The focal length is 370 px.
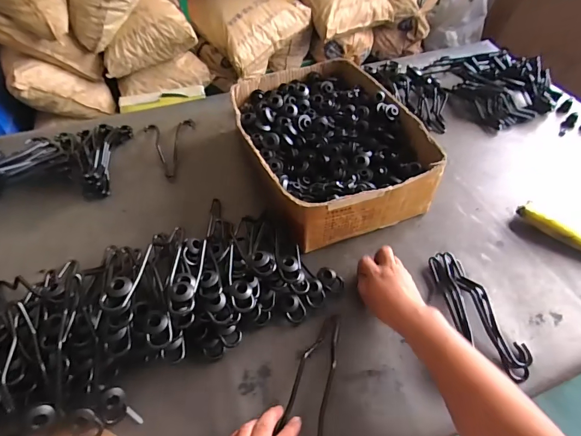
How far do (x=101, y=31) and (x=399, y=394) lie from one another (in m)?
1.773

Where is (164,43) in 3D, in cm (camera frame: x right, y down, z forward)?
(-57.1, -78.6, 166.2)

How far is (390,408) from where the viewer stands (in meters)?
0.518

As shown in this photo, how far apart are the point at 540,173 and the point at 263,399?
0.780 metres

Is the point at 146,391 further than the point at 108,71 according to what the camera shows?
No

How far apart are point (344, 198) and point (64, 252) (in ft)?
1.718

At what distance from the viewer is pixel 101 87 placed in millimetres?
1763

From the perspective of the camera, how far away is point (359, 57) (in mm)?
2088

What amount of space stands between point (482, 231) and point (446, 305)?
0.672ft

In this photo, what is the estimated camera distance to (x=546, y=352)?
0.563 meters

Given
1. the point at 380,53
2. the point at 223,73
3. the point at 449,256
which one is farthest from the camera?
the point at 380,53

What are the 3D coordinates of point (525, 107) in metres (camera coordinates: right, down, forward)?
(0.600, -0.283, 0.941)

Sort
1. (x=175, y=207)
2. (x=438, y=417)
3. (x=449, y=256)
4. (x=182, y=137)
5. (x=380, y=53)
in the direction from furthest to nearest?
(x=380, y=53) → (x=182, y=137) → (x=175, y=207) → (x=449, y=256) → (x=438, y=417)

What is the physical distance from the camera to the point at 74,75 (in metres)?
1.640

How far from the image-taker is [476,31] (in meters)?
1.958

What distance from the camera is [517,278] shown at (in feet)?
2.143

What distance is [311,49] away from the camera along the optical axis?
2.089 m

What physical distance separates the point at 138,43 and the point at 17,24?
1.451ft

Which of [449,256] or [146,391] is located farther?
[449,256]

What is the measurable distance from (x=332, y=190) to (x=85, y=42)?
1.529 meters

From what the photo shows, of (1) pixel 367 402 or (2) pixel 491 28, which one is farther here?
(2) pixel 491 28

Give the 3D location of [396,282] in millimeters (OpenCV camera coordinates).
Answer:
(160, 97, 554)

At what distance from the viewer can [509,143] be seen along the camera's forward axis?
0.893m
